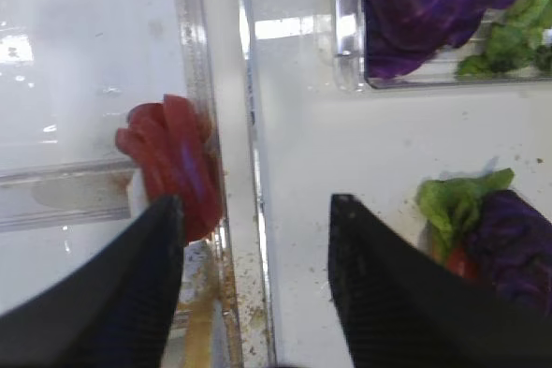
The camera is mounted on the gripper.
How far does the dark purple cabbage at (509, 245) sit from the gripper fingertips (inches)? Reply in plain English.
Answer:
I estimate 8.1 inches.
